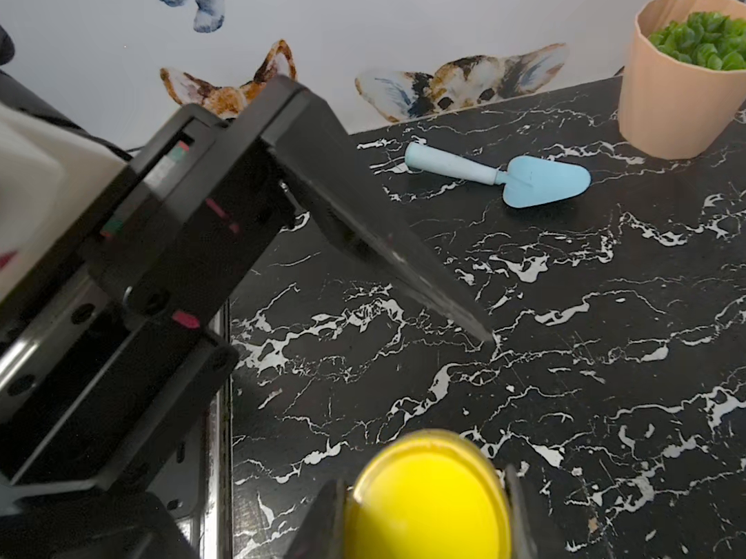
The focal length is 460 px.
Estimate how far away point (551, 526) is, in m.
0.080
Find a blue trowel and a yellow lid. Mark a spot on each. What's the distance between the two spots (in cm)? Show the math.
Blue trowel: pixel (538, 180), depth ≈ 49.3 cm
Yellow lid: pixel (428, 507), depth ≈ 8.2 cm
Offset across the image ≈ 15.3 cm
Depth offset = 49.3 - 8.2 = 41.1 cm
Straight-line distance = √(offset across the image² + depth offset²) = √(15.3² + 41.1²) = 43.9 cm
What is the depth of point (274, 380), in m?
0.394
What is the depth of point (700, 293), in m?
0.427
